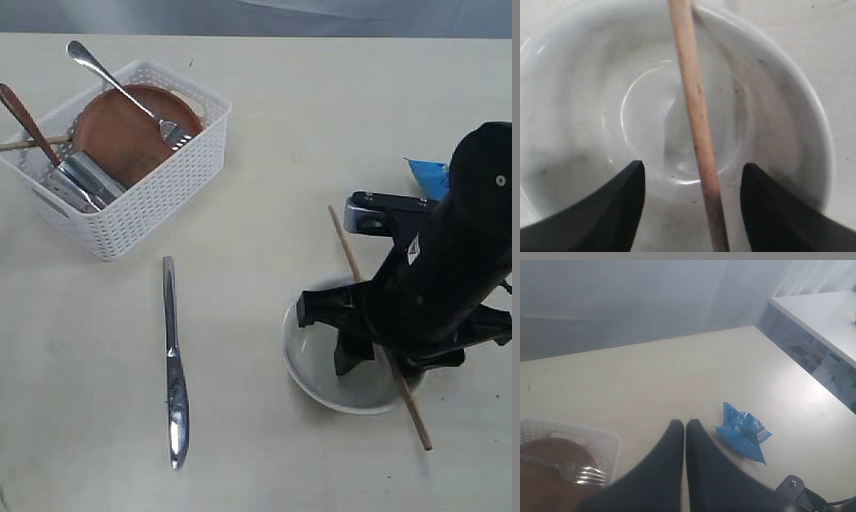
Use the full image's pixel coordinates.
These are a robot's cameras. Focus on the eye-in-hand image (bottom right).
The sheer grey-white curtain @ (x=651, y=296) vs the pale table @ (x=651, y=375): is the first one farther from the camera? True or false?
true

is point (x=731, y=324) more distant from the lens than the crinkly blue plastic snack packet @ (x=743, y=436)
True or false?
true

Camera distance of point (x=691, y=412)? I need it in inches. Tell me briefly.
Along the camera's viewing axis, point (x=691, y=412) is 23.5 in out.

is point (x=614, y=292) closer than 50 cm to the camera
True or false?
false

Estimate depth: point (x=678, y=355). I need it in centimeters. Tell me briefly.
Point (x=678, y=355) sits 72.6 cm from the camera.

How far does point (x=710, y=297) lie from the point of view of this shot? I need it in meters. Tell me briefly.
From the viewpoint of this photo, point (x=710, y=297) is 1.097 m away.

